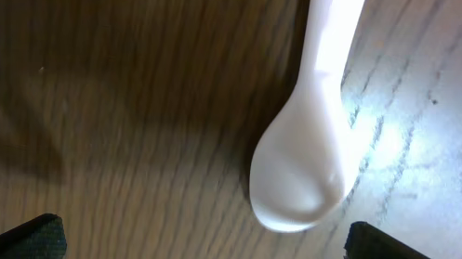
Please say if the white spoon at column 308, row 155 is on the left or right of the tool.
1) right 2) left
1) right
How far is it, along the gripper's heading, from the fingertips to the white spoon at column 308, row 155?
1.3 centimeters.
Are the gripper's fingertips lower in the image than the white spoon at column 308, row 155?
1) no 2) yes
2) yes
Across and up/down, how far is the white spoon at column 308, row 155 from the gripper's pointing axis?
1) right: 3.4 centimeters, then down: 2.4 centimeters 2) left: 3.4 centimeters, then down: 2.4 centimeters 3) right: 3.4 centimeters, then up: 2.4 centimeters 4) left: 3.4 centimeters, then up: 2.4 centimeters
3) right: 3.4 centimeters, then up: 2.4 centimeters
